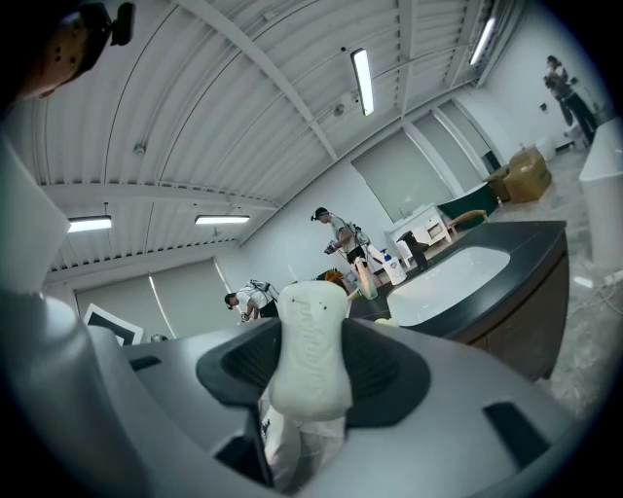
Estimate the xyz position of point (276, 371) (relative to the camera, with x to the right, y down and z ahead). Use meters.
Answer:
(-0.023, 0.081, 0.078)

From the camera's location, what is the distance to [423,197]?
2554 millimetres

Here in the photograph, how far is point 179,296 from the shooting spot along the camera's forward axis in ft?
8.107

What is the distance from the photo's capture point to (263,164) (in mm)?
2186

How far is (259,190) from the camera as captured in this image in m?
2.761

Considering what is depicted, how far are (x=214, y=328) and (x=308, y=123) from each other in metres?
4.418

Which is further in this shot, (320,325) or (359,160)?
(359,160)

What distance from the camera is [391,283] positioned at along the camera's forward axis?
2.046 ft

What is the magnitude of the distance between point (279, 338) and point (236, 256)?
4465 millimetres

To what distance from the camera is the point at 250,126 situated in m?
1.395

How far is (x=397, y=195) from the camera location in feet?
9.006

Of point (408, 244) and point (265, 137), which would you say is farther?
point (265, 137)

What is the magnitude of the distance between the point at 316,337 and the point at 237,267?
4.359 metres

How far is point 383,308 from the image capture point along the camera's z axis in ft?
1.579

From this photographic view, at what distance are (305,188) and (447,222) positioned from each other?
10.299 feet

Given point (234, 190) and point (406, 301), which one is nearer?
point (406, 301)

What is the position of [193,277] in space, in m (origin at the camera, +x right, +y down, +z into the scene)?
(-2.817, 0.731, 2.886)

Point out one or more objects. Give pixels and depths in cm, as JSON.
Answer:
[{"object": "soap", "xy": [311, 350], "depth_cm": 8.3}]
